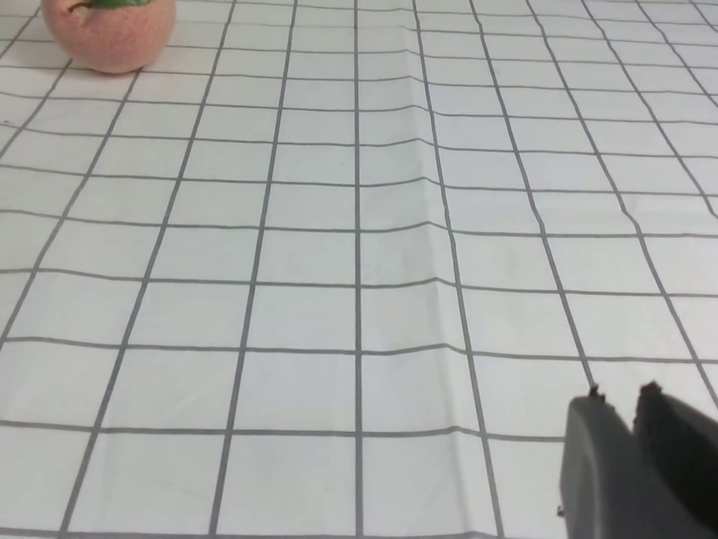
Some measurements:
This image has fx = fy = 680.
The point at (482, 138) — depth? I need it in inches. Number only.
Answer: 15.8
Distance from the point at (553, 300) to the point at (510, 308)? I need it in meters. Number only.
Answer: 0.021
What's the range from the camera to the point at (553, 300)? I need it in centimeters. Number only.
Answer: 30.1
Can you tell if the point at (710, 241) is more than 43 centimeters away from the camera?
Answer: No.
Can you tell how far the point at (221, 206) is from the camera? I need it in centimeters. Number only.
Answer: 34.3
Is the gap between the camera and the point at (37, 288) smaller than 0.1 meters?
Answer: No.
